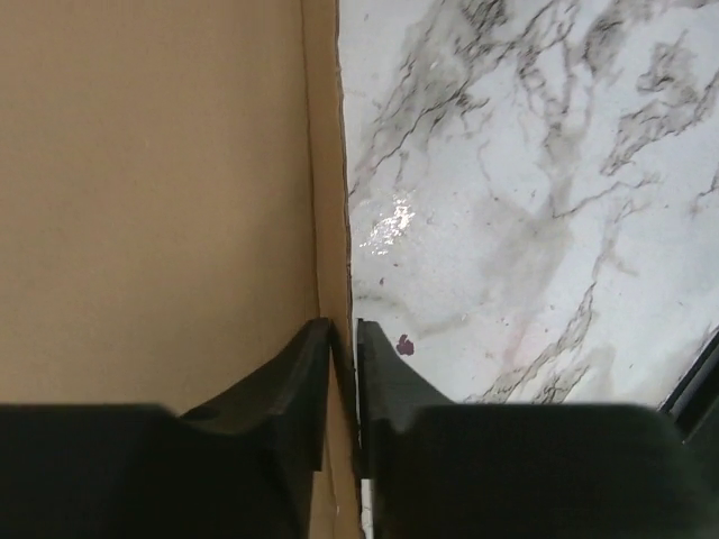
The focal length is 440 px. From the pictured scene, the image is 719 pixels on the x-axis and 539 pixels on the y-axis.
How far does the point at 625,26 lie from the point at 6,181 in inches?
9.96

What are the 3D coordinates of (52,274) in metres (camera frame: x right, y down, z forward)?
(-0.108, 0.000, 0.151)

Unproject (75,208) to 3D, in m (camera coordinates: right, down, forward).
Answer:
(-0.099, -0.023, 0.150)

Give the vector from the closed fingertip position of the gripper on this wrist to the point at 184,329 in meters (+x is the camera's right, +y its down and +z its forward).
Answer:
(-0.060, 0.002, 0.016)

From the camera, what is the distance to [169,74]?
15.1 centimetres

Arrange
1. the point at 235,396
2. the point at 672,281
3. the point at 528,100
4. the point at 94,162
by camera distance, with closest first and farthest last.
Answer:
the point at 235,396 → the point at 94,162 → the point at 528,100 → the point at 672,281

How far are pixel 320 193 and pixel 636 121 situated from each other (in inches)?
6.03

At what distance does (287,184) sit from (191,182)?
1.34 inches

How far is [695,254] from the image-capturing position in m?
0.222

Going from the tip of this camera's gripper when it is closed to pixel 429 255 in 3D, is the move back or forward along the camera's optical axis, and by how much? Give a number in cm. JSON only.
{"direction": "forward", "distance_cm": 3.7}

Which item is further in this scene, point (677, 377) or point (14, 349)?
point (677, 377)

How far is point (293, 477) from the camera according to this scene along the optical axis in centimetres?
9.6

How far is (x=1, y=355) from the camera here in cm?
15.1

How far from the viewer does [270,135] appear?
0.162 metres

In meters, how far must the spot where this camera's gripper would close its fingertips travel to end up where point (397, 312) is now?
0.042

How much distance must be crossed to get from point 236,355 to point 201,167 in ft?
0.235

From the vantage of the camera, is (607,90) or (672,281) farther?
(672,281)

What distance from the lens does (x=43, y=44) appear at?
0.463 feet

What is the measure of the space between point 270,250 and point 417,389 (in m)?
0.098

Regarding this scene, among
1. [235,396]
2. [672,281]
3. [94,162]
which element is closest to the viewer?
[235,396]

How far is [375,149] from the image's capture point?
0.174 meters

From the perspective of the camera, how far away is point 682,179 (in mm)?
213

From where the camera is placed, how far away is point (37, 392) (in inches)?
6.11

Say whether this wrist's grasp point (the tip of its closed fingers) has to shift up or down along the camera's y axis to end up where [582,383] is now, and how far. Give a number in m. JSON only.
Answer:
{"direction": "down", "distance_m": 0.035}

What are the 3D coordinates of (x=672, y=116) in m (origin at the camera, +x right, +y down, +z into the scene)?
(0.147, -0.075, 0.207)

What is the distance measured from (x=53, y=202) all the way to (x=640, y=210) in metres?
0.247

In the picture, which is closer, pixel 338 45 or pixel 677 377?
pixel 338 45
